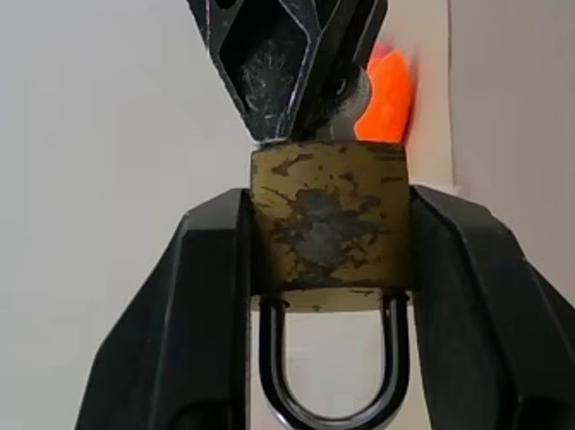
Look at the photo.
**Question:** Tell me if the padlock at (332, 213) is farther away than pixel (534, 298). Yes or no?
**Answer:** yes

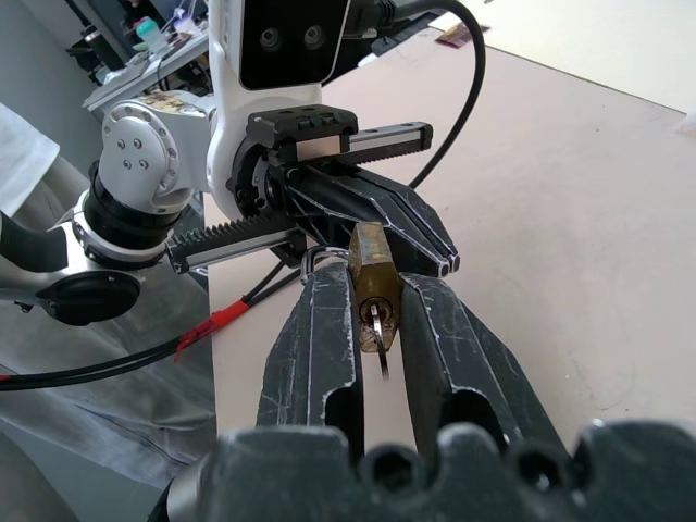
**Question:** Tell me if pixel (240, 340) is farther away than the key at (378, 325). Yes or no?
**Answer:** yes

